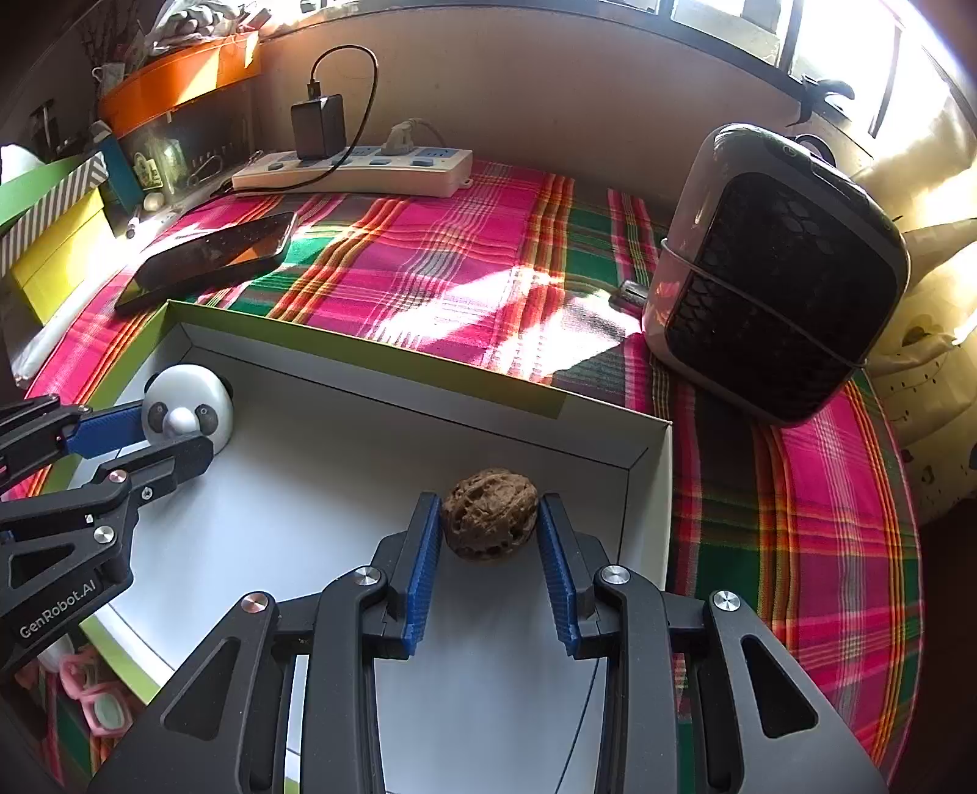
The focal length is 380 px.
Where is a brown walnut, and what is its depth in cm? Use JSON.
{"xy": [490, 520], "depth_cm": 10.2}
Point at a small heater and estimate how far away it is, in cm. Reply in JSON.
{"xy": [776, 269], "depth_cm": 10.8}
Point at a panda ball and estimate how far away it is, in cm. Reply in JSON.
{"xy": [187, 410], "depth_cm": 11.6}
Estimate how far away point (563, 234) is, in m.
0.254
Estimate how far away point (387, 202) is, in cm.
26.3
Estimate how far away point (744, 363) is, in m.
0.142
